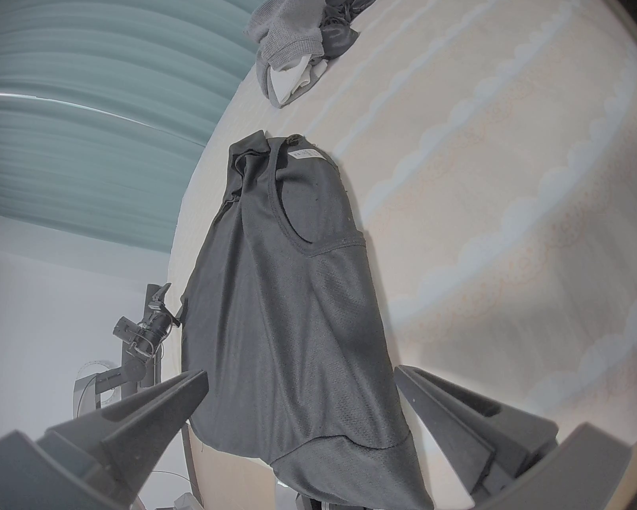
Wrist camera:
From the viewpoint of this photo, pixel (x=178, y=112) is 1.086 meters away.
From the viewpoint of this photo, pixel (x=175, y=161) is 1.372 meters away.
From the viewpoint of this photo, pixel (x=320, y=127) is 0.220 meters away.
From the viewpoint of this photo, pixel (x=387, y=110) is 0.155 meters away.
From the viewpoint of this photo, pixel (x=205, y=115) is 1.181 meters away.
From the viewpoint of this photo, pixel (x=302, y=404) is 0.132 meters away.
